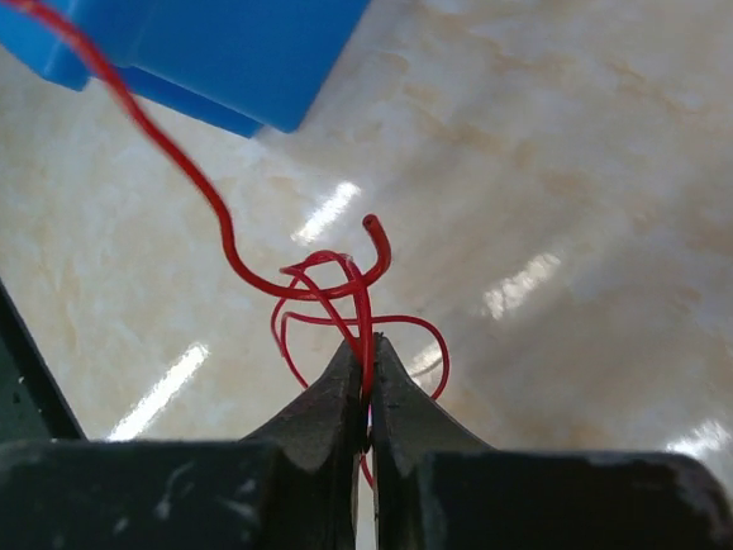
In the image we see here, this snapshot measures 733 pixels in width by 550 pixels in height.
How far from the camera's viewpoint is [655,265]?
0.161 meters

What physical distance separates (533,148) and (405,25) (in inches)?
2.88

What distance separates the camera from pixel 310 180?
0.215 meters

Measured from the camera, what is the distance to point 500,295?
7.14 inches

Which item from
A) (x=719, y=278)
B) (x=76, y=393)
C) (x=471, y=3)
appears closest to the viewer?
(x=719, y=278)

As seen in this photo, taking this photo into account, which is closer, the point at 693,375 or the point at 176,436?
the point at 693,375

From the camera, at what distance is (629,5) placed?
165 millimetres

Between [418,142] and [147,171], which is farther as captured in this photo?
[147,171]

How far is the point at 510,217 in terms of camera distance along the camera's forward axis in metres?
0.180

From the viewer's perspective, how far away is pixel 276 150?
8.75 inches

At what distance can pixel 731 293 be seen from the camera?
0.152 meters

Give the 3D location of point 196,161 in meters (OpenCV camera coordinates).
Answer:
(-0.082, -0.054, 0.241)

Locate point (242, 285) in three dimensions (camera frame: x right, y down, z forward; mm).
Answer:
(-57, 5, 229)

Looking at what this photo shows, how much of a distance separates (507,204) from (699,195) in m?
0.061

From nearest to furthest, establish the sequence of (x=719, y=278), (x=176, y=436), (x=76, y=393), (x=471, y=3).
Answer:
1. (x=719, y=278)
2. (x=471, y=3)
3. (x=176, y=436)
4. (x=76, y=393)

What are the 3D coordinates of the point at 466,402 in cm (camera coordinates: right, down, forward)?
(3.8, 4.8, 18.6)

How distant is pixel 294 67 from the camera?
0.191 m

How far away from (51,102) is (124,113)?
2.38 inches

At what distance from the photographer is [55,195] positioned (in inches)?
11.16

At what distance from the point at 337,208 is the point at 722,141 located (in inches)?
5.44

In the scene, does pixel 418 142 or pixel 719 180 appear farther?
pixel 418 142

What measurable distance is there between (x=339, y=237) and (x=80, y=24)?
4.60 inches

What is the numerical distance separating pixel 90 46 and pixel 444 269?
0.130 metres
